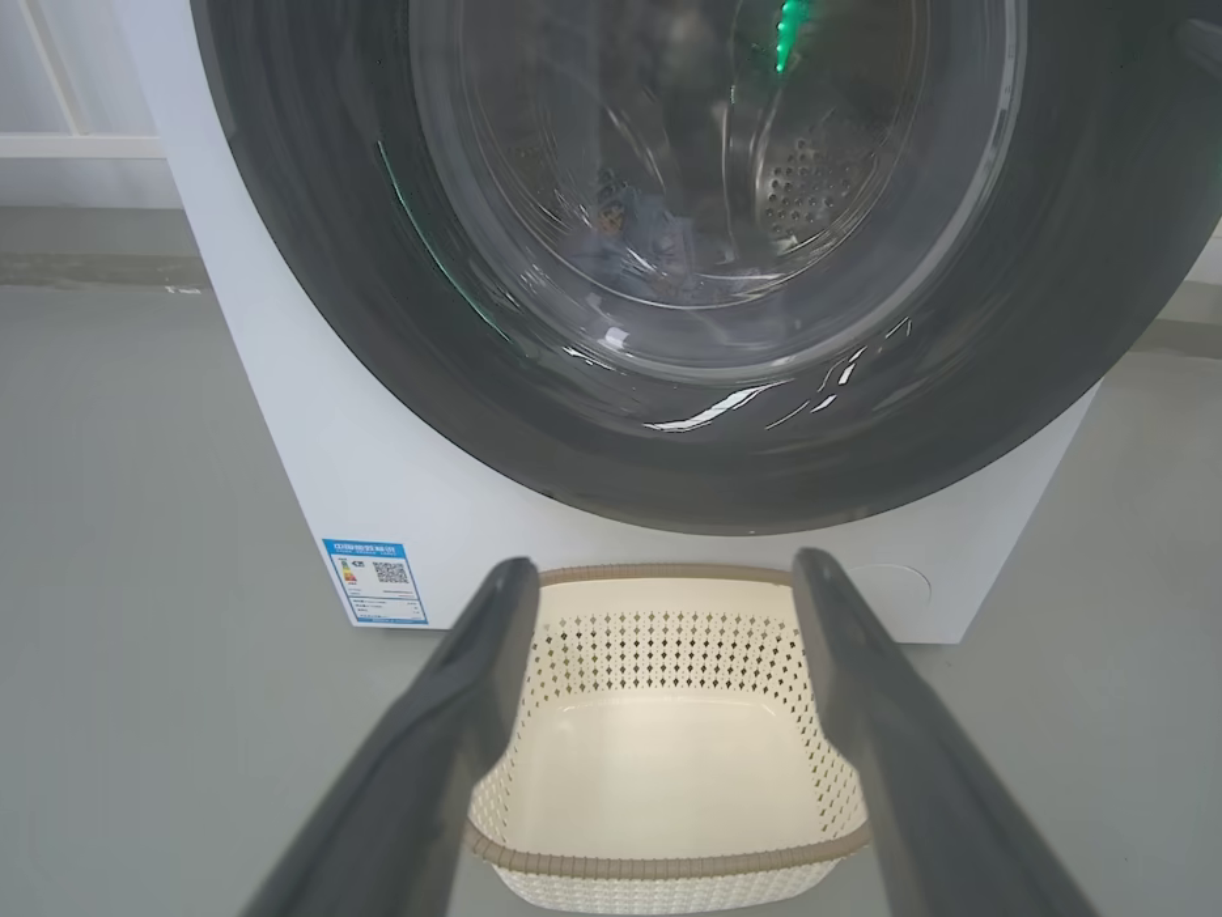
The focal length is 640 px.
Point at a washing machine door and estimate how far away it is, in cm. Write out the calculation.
Position in the image: (369, 301)
Endpoints: (291, 268), (1189, 268)
Span in the image = 1189 - 291 = 898 px
Real span ≈ 47.2 cm
Depth = focal length * real span / span in the image = 640 * 47.2 / 898 = 33.6 cm
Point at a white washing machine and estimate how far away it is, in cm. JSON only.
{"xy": [278, 433], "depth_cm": 44.0}
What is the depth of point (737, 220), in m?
0.393
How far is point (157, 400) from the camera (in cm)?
81.5
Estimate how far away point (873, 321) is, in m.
0.395
